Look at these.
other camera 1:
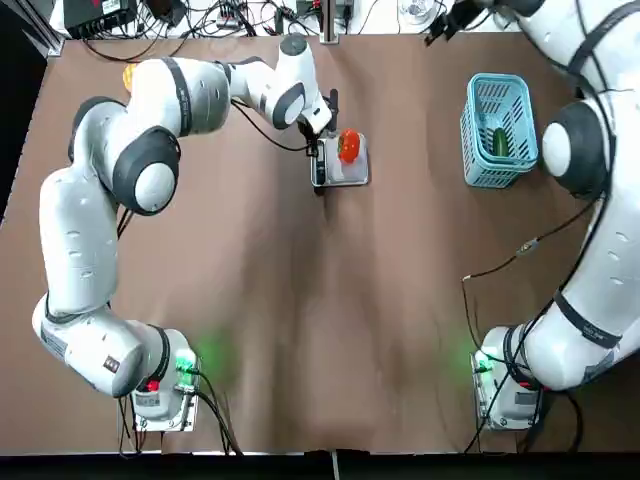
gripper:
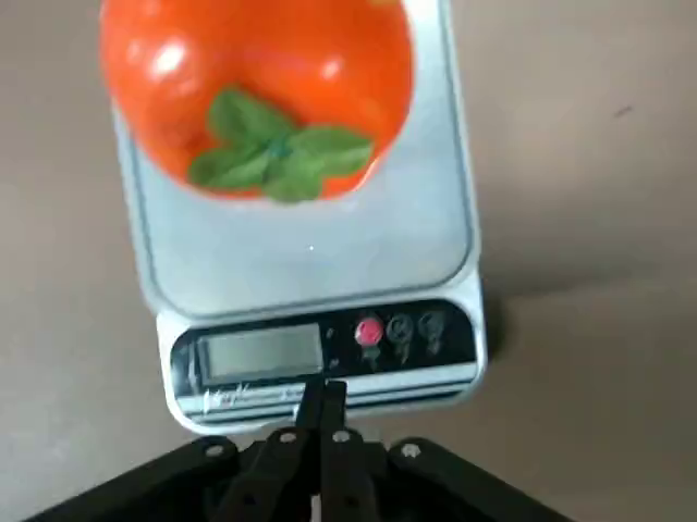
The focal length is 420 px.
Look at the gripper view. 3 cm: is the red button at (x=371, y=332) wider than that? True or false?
False.
